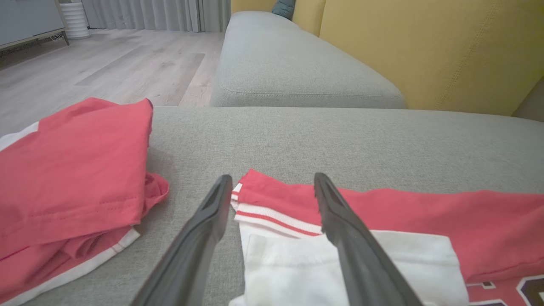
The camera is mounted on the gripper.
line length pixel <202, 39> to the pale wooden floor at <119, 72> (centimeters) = 149.0
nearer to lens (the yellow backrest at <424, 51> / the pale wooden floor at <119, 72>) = yellow backrest
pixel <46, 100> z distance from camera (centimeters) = 111.9
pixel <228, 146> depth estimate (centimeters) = 25.7
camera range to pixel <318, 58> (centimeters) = 69.5
